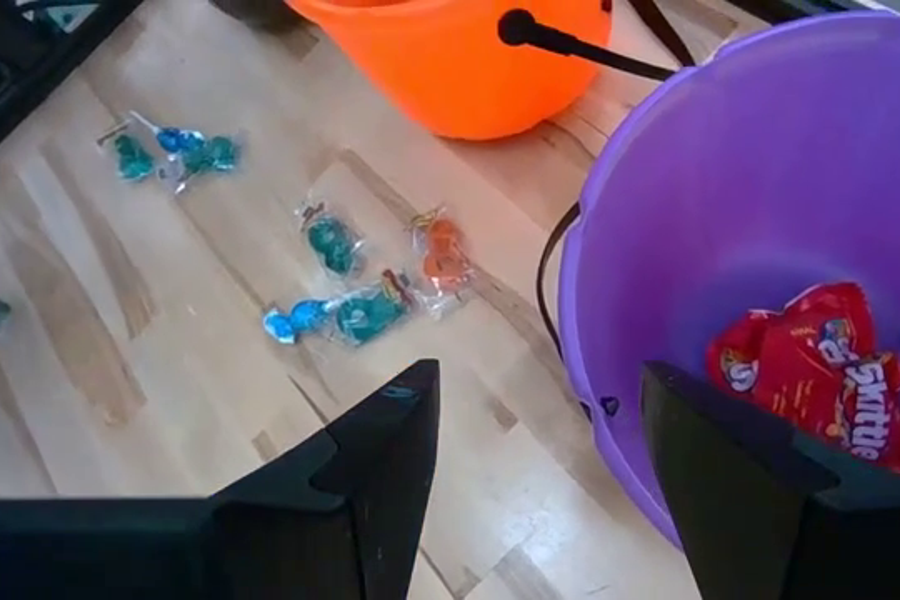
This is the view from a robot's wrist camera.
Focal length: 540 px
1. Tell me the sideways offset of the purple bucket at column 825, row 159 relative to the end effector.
12.2 centimeters right.
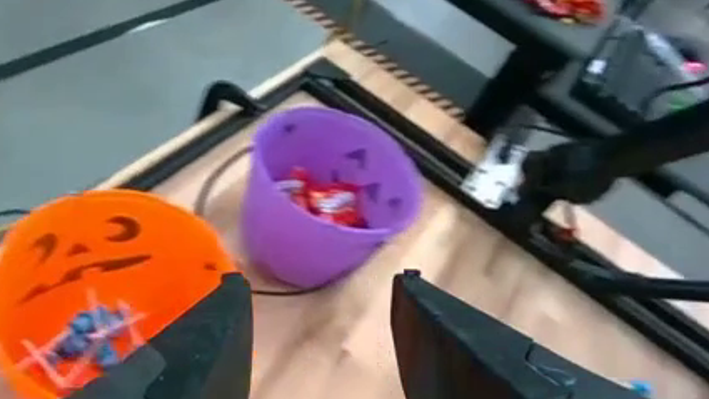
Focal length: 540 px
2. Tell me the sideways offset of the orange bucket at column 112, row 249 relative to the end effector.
15.5 centimeters left.
